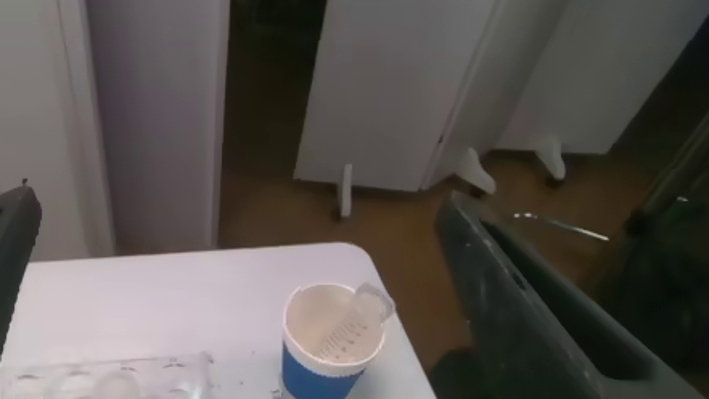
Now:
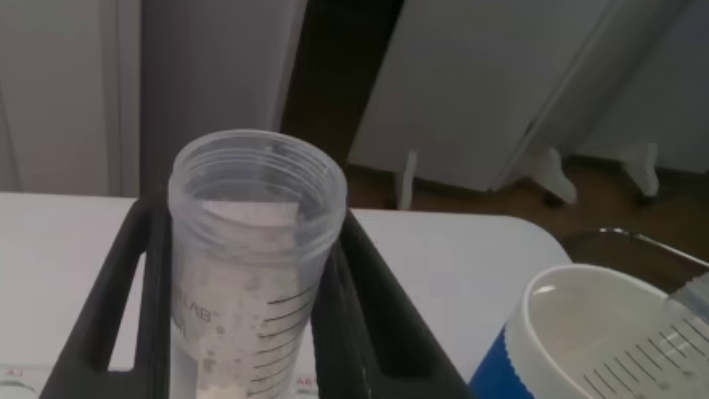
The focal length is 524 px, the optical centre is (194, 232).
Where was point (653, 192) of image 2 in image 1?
[562, 175]
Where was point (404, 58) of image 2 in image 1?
[326, 90]
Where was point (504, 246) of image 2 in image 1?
[331, 267]
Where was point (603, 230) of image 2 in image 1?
[517, 216]
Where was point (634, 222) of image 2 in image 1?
[549, 203]
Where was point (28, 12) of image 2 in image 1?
[3, 98]
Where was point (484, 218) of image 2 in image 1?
[321, 248]
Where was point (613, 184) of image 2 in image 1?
[529, 171]
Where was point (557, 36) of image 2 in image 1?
[448, 60]
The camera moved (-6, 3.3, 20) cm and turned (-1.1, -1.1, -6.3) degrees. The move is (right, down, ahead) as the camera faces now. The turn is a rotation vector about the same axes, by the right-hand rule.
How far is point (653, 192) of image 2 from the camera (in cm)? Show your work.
Same point in image 1: (562, 175)
Lens distortion: too large to triangulate
Depth by eye ≈ 149.4 cm
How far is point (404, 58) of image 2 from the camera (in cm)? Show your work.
Same point in image 1: (326, 90)
Lens distortion: small
With the camera's turn undone = (326, 90) rotated by (1.1, 1.1, 6.3) degrees = (353, 94)
Parallax in x = 353 - 404 = -51 px
Pixels from centre = 353 - 194 = 159 px
Depth = (focal length × move right - pixels from centre × move ahead) / parallax = (524 × (-6) - 159 × 20) / (-51) = (-3144 - 3180) / (-51) = -6324 / (-51) = 124.0 cm
